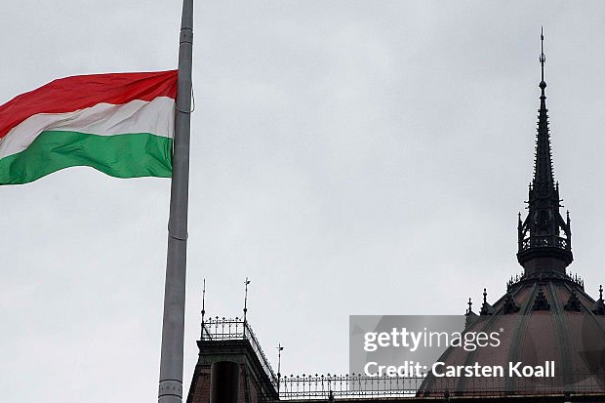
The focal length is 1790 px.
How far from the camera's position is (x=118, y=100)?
28.7 metres

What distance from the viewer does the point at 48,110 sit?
28796 millimetres

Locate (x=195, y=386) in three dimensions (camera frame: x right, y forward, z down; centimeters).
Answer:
(-442, 7406, 767)

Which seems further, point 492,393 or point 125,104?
point 492,393

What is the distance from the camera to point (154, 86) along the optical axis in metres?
28.7

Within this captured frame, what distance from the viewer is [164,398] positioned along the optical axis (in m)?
26.0

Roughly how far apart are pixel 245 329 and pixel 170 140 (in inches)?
1839

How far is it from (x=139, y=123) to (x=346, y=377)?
48269 millimetres

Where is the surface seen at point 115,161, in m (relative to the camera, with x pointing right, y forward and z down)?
(-2.99, 28.62, -0.64)

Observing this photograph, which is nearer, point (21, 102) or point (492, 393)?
point (21, 102)

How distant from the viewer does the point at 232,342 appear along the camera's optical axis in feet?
242

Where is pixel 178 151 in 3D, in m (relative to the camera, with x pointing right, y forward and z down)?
(-1.91, 27.54, -0.76)

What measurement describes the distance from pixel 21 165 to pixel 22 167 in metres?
0.04

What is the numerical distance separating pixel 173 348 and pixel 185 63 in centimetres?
485

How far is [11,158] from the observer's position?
28886 mm

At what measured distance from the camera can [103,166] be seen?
94.3 ft

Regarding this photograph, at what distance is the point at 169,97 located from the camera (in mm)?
28544

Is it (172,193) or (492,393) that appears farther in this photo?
(492,393)

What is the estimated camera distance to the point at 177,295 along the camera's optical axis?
26.3 meters

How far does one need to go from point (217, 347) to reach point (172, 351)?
48174 mm

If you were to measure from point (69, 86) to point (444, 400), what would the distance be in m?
45.7
